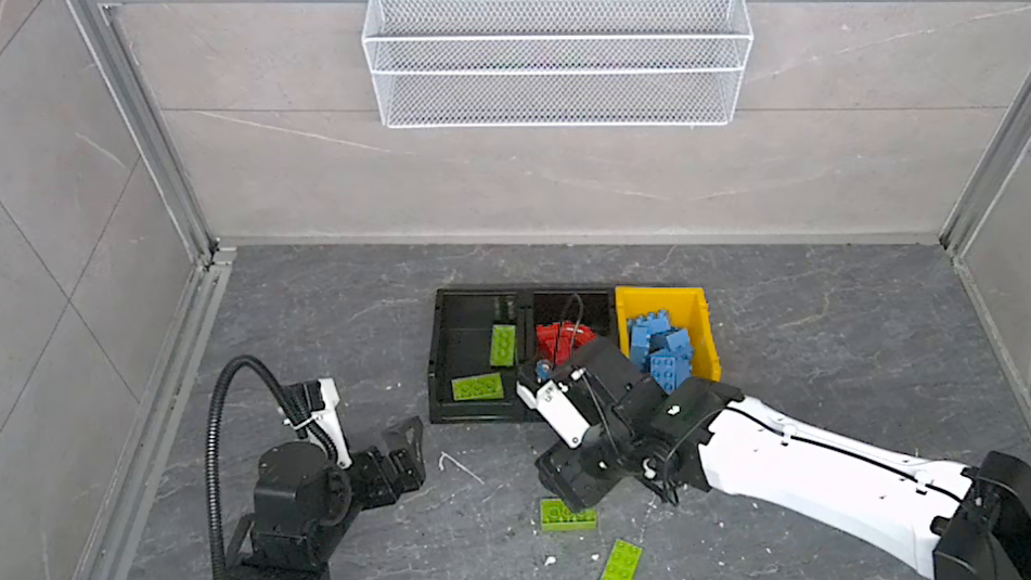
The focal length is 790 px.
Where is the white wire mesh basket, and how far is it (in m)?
(459, 68), 1.025 m
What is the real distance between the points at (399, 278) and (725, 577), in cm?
62.5
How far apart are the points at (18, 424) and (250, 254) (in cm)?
45.2
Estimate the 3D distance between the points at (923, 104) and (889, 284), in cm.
26.4
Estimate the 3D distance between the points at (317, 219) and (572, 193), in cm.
40.2
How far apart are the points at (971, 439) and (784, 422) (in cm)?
57.8
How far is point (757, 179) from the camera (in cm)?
118.1
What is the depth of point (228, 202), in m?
1.21
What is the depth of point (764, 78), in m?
1.05
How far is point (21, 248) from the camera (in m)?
0.86
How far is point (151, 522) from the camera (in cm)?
94.7
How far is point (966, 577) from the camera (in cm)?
45.3
